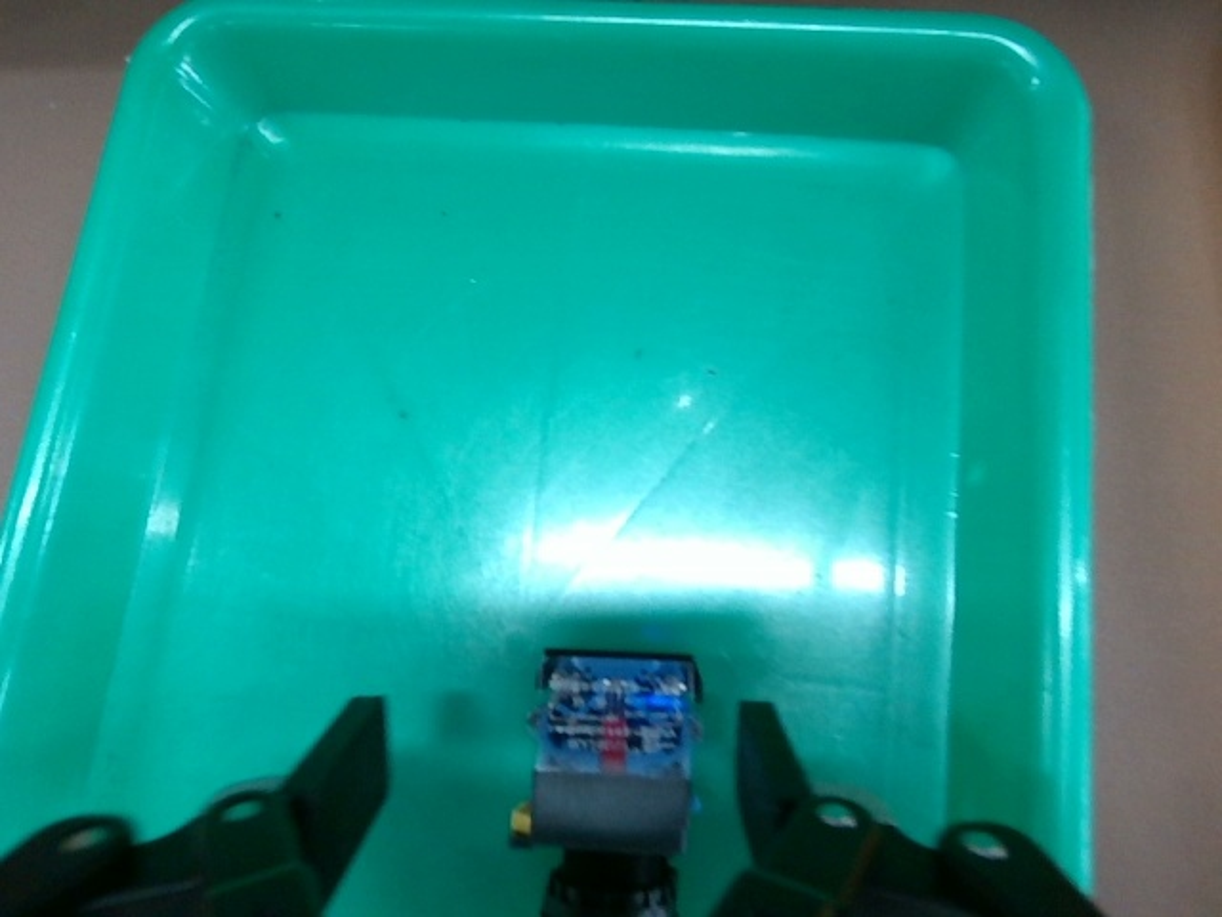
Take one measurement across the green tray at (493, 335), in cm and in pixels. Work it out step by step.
Actual size ~ 25.0 cm
Edges: (23, 458), (1089, 458)
Size in the image = 1089 - 23 = 1066 px
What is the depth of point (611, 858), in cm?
15.2
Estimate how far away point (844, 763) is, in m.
0.176
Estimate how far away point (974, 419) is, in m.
0.188
